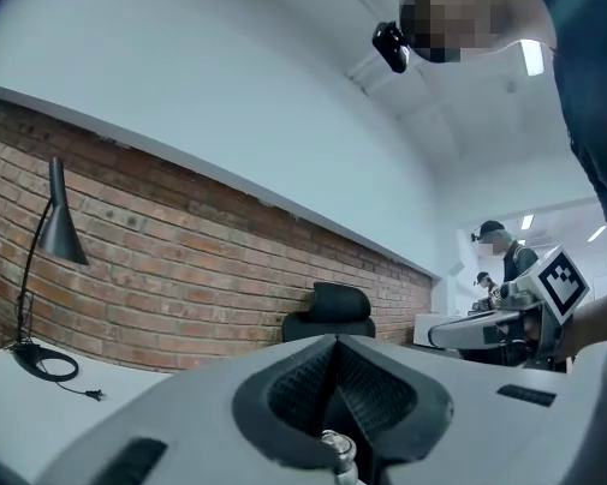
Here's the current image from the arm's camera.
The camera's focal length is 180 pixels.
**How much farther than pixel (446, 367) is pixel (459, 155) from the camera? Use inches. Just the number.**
70.6

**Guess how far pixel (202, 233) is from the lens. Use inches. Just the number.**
24.8

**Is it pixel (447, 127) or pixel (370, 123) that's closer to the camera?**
pixel (370, 123)

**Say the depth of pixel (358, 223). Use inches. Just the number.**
36.0

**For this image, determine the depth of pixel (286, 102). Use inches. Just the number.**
30.0

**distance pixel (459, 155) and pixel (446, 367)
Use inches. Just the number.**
120.9

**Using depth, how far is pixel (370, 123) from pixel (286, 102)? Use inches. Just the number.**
32.0

